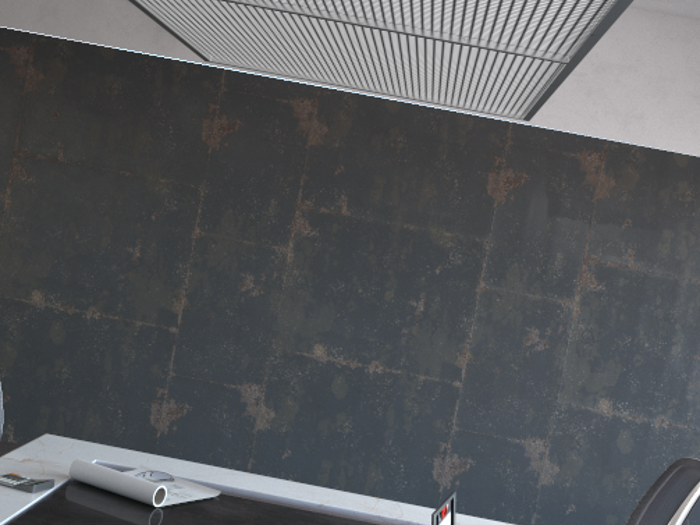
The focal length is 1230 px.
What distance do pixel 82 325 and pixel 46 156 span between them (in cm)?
107

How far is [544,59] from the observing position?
344 cm

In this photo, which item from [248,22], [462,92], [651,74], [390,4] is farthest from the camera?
[651,74]

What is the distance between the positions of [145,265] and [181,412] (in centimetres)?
95

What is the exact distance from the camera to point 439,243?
7.62 m

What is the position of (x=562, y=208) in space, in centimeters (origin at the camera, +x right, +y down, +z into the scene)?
(131, -33, 756)

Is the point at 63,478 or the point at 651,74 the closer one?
the point at 63,478

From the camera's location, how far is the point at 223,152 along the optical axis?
7.69 metres

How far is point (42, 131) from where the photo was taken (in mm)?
7758

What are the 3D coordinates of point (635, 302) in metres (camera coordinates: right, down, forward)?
(1.76, 0.25, 7.54)

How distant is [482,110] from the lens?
16.7 feet

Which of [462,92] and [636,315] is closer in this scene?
[462,92]

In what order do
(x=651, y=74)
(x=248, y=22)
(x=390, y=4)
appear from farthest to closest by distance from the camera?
(x=651, y=74)
(x=248, y=22)
(x=390, y=4)

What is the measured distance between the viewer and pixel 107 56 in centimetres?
772

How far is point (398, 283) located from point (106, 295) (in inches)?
71.9

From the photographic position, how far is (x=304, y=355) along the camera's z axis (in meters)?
7.68

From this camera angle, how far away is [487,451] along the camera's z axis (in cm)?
762

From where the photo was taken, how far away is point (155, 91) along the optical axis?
25.3 feet

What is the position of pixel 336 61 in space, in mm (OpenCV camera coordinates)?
(-50, -735, 4543)

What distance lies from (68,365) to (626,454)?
11.5 ft

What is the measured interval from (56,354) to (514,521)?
3.04 metres

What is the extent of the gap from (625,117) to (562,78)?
155 inches

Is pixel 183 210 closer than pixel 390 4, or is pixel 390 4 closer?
pixel 390 4
